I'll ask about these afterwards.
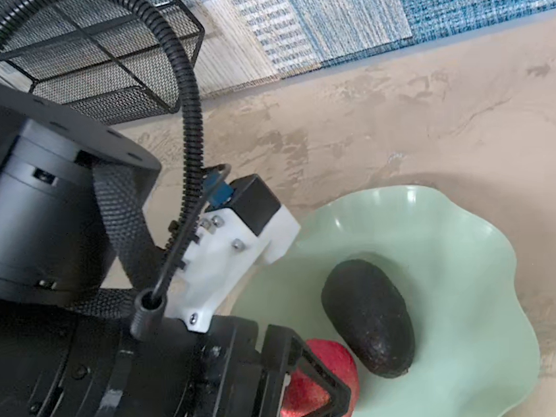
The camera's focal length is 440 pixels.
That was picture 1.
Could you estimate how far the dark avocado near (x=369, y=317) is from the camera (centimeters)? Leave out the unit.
31

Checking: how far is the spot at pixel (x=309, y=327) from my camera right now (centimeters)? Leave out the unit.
37

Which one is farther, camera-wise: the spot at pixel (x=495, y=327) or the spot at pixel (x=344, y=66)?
spot at pixel (x=344, y=66)

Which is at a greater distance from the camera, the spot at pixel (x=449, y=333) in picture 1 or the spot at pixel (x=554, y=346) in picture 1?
spot at pixel (x=449, y=333) in picture 1

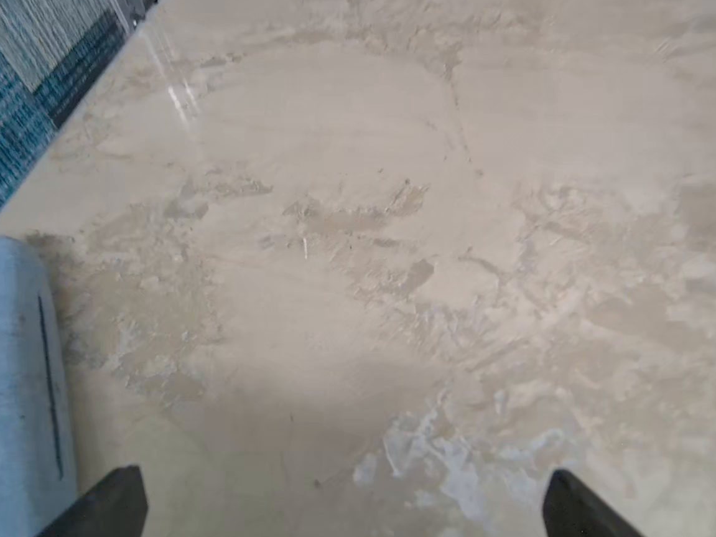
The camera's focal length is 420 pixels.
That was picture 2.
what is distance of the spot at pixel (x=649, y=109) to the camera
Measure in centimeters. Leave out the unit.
24

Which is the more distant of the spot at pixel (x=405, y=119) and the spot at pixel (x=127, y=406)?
spot at pixel (x=405, y=119)

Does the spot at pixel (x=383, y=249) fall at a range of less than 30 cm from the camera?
Yes.

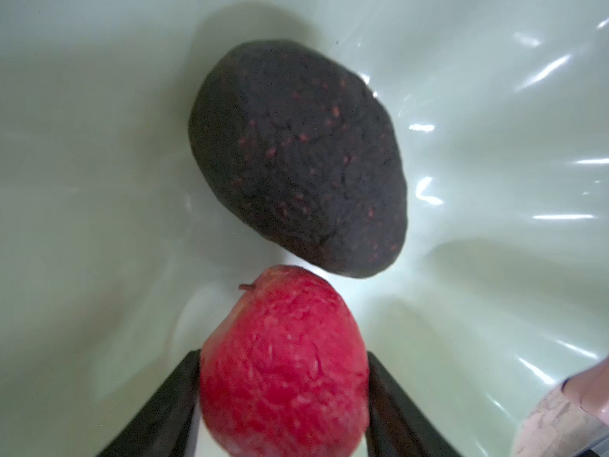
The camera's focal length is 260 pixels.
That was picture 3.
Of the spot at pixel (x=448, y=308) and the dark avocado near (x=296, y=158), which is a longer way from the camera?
spot at pixel (x=448, y=308)

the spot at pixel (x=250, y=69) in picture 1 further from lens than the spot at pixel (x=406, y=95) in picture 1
Yes.

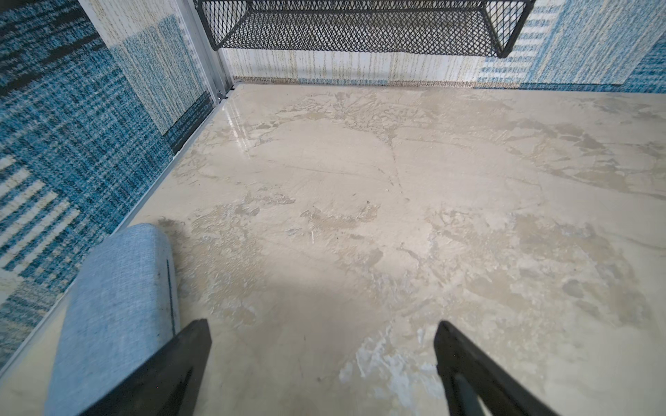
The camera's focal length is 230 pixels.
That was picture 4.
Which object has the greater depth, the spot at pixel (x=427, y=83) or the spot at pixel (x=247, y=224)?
spot at pixel (x=427, y=83)

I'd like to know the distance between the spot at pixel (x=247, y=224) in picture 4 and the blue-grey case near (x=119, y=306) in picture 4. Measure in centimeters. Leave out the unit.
10

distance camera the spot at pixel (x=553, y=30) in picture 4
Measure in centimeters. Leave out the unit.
32

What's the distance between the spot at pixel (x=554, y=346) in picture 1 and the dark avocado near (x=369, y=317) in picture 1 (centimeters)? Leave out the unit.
13

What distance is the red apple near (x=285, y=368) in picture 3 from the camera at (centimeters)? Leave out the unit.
7

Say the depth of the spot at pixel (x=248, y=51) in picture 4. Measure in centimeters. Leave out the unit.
40

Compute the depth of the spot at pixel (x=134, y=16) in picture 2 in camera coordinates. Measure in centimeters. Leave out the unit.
41

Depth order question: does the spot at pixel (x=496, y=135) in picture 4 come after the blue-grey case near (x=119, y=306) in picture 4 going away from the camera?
Yes.

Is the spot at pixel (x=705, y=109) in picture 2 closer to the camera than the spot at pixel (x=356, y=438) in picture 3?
No.

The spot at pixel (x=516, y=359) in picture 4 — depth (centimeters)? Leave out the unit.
15

